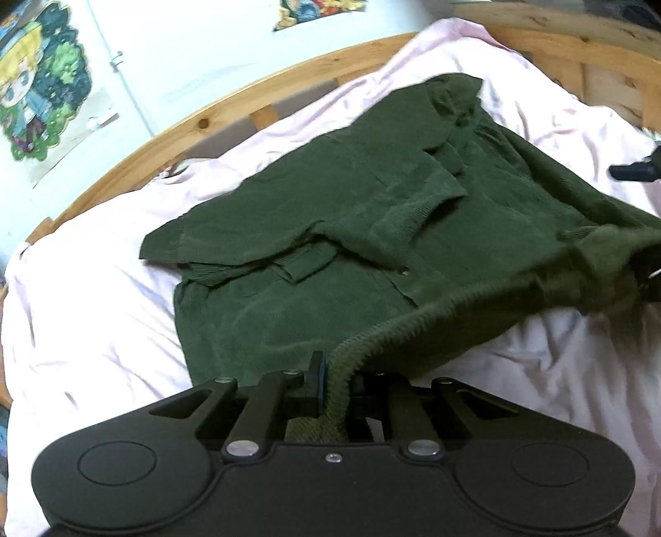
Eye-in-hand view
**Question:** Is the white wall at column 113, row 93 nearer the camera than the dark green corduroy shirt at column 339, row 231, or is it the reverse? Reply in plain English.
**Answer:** The dark green corduroy shirt, by the look of it.

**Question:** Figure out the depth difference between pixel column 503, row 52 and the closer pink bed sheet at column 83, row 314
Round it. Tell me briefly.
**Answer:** Pixel column 503, row 52 sits 13 cm further back.

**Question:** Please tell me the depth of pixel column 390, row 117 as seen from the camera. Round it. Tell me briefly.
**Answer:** The depth is 40 cm.

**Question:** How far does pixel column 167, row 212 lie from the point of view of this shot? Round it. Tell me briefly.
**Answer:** Estimated at 40 cm.

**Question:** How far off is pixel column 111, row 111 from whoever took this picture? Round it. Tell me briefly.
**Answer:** It's 41 cm away.

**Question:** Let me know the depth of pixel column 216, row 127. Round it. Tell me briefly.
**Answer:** 47 cm or so.

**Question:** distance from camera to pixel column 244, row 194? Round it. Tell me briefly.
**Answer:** Its depth is about 40 cm.

